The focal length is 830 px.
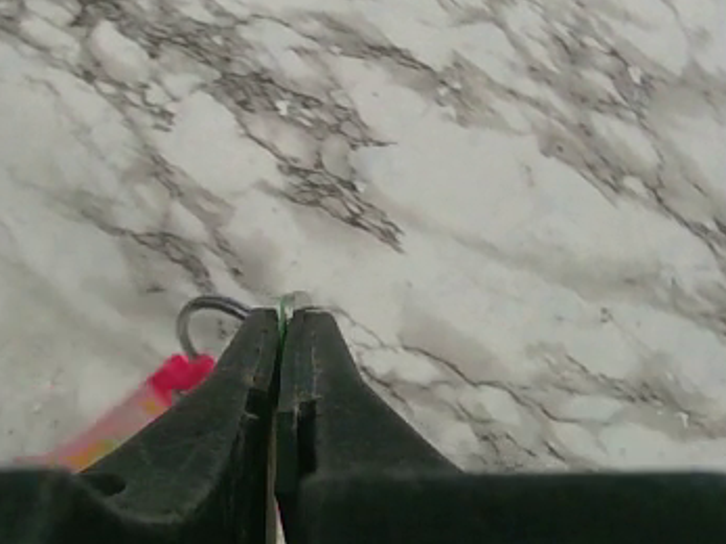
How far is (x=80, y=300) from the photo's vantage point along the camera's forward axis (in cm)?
34.2

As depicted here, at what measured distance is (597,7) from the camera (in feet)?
1.565

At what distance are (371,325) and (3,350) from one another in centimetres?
15.5

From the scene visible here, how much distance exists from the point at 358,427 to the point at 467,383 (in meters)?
0.284

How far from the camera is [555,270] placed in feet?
1.321

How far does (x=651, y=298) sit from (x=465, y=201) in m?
0.103

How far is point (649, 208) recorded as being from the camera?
431 millimetres

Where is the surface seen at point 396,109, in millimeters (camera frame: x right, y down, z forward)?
(17, -82, 416)

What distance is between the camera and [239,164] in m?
0.383

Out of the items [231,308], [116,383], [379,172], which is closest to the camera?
[116,383]

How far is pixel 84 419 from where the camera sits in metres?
0.325

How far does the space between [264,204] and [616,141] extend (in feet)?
0.640

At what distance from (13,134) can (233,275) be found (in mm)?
119

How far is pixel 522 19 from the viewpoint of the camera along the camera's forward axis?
1.506ft

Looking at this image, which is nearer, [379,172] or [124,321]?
[124,321]

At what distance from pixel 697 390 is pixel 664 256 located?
0.068 meters

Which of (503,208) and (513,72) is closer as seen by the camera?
(503,208)

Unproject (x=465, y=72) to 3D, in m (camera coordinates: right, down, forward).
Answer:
(0.054, -0.106, 0.436)

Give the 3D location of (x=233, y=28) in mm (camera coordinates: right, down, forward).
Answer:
(-66, -124, 411)

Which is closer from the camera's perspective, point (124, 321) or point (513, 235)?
point (124, 321)

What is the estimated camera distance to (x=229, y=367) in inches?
4.41

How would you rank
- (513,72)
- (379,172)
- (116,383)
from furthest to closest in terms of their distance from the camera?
(513,72), (379,172), (116,383)

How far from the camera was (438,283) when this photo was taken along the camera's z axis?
0.385m
